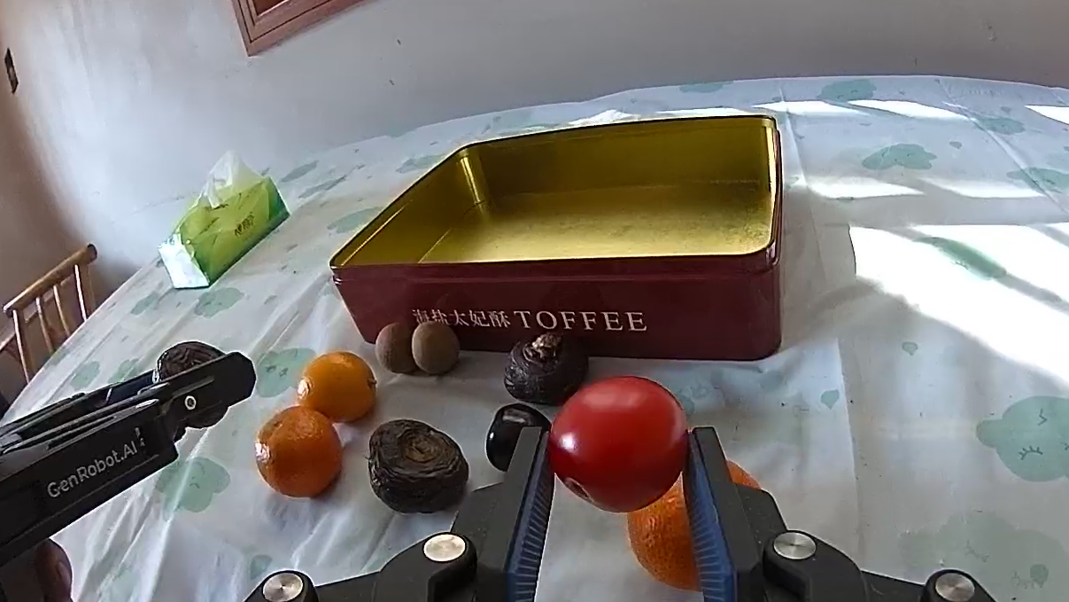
**Question:** Does the smooth red round fruit at column 617, row 440 measure less than 5.8 centimeters from side to side? (yes/no)
**Answer:** yes

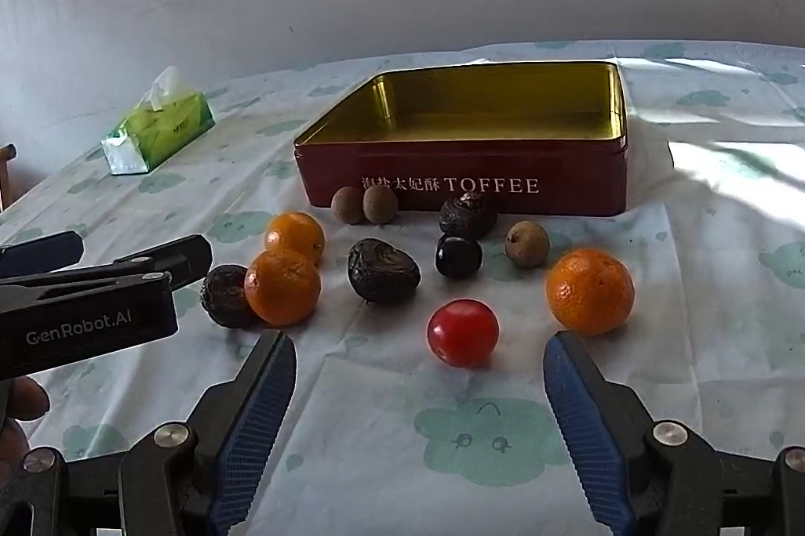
**Question:** Does the smaller orange at column 279, row 284 measure less than 2 centimeters from side to side? (yes/no)
**Answer:** no

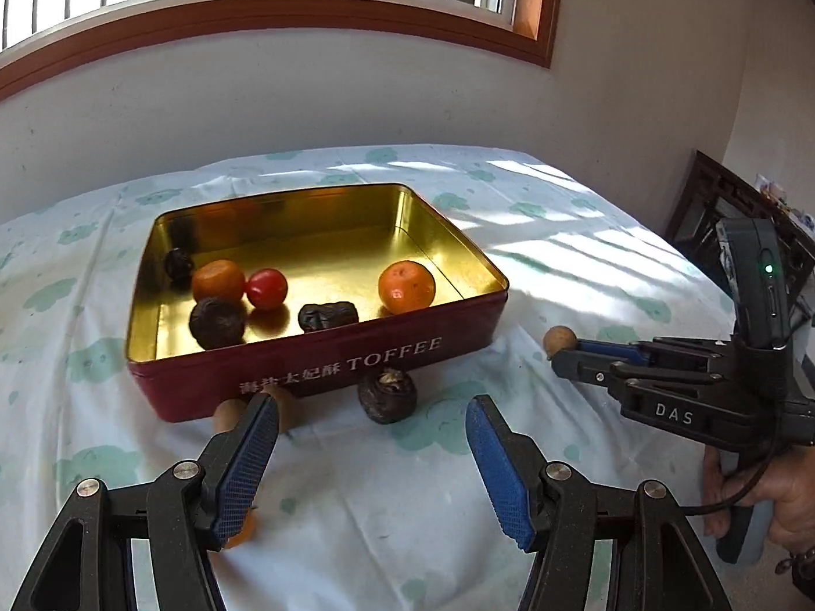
**Question:** Does the dark wrinkled fruit at column 386, row 390 measure less than 2 centimeters from side to side? (yes/no)
**Answer:** no

